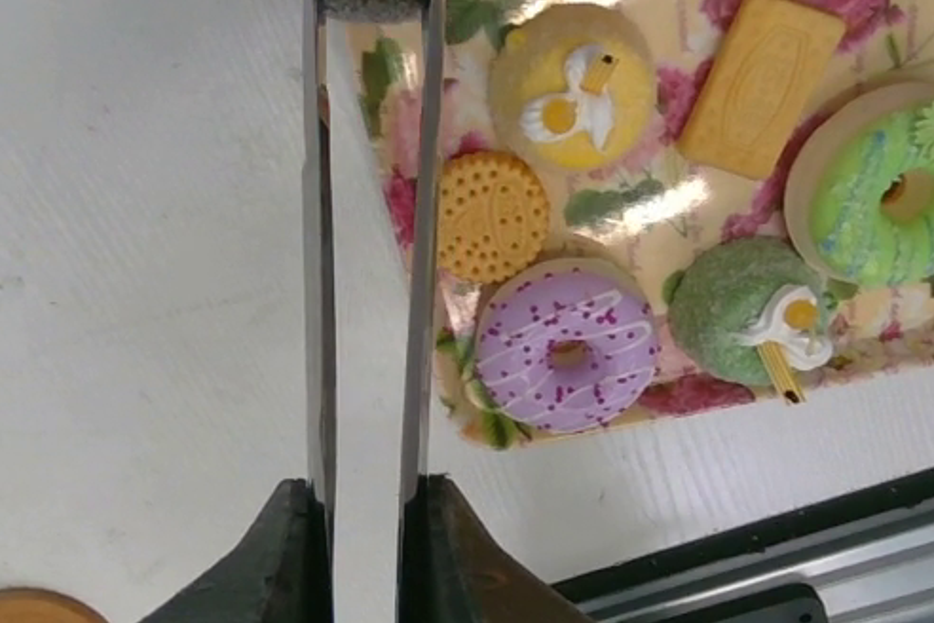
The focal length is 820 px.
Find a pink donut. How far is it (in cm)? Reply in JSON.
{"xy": [568, 344], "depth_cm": 31.5}
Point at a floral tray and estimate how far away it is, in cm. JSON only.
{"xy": [931, 18], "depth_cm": 27.2}
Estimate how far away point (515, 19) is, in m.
0.278
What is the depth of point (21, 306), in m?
0.343
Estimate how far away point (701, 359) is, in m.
0.316
